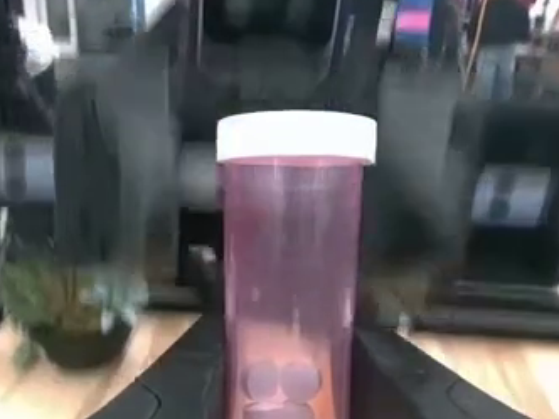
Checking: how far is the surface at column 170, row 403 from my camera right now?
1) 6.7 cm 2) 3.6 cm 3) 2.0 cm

1

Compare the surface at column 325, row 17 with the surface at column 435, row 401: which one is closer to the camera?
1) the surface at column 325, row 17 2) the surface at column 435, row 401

2

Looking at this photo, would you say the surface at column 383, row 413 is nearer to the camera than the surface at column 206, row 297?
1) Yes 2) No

1

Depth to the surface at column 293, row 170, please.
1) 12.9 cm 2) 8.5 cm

2

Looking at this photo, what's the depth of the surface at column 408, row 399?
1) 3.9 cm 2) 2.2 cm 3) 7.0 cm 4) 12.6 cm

3

